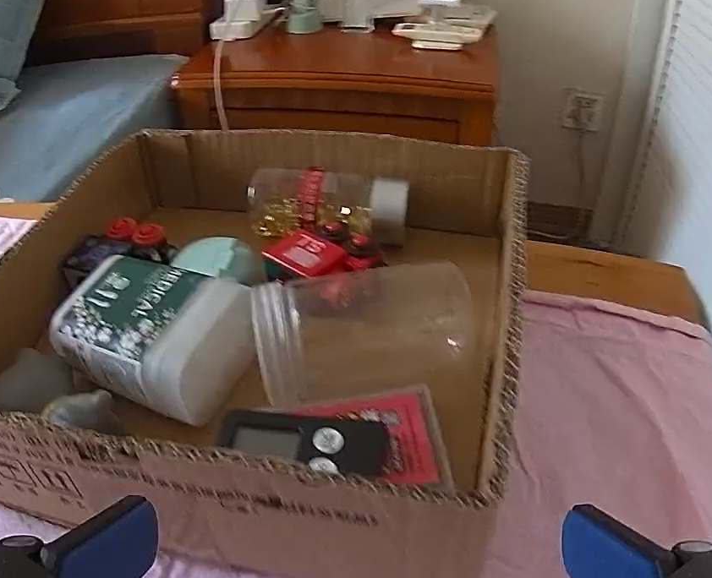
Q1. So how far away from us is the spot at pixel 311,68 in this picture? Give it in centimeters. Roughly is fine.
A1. 89

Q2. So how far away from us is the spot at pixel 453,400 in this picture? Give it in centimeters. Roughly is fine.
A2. 28

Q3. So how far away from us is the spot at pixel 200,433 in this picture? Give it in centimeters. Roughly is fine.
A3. 27

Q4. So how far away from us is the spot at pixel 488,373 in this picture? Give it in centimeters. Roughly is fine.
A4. 29

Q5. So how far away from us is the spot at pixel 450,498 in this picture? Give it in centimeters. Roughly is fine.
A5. 17

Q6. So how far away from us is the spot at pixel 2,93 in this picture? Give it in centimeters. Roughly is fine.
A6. 88

